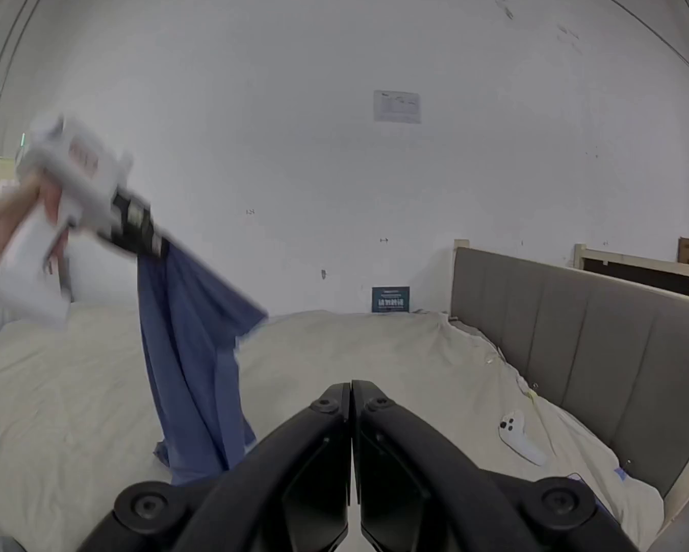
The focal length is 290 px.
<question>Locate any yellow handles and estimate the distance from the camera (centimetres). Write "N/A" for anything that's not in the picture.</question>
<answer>N/A</answer>
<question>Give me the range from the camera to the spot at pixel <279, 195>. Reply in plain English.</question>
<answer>The spot at pixel <279, 195> is at a depth of 124.6 centimeters.</answer>
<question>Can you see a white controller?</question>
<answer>yes</answer>
